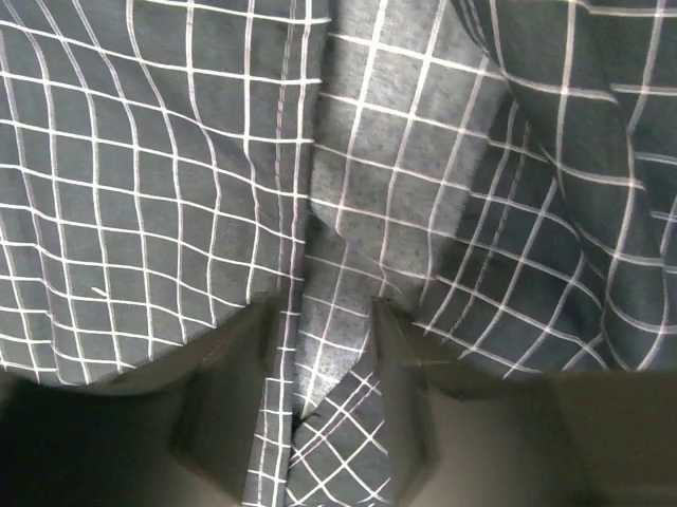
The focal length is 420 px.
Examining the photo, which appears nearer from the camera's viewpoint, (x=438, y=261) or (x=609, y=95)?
(x=609, y=95)

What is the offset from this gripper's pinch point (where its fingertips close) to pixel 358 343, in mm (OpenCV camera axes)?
(14, 18, 16)

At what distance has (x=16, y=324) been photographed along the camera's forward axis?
0.198 metres

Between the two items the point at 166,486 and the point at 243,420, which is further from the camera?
the point at 243,420

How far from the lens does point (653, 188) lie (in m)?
0.121

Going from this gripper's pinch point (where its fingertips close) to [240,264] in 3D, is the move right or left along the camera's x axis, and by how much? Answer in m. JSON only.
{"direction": "left", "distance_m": 0.032}

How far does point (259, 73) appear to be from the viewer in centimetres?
12.7

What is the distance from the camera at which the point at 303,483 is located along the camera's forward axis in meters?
0.188

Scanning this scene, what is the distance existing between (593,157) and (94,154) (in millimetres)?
163

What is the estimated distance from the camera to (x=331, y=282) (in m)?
0.157

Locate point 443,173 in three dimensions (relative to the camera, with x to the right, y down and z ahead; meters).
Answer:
(0.034, -0.027, 0.134)

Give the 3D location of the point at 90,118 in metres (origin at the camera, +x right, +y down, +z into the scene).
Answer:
(-0.090, -0.050, 0.148)

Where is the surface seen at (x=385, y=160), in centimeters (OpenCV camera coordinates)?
(1.5, -3.2, 13.6)

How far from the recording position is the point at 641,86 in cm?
11.3

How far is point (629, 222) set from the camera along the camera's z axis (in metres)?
0.103

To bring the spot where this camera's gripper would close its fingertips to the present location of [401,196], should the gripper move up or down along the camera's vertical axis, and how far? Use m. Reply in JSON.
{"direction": "up", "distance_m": 0.037}

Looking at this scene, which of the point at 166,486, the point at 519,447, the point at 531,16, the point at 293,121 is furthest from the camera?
the point at 293,121

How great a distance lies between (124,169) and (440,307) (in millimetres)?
126

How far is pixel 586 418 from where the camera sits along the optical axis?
3.1 cm

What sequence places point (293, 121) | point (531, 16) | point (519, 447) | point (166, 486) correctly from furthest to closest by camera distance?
point (293, 121) > point (531, 16) > point (166, 486) > point (519, 447)

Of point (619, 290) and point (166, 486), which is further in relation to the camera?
point (619, 290)

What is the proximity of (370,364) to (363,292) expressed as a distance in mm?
32

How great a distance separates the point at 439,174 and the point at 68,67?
0.433 ft

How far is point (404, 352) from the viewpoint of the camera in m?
0.091

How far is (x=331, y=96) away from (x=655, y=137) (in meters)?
0.095

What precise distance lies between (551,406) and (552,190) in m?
0.111

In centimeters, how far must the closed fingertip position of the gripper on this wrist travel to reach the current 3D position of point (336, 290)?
1.1
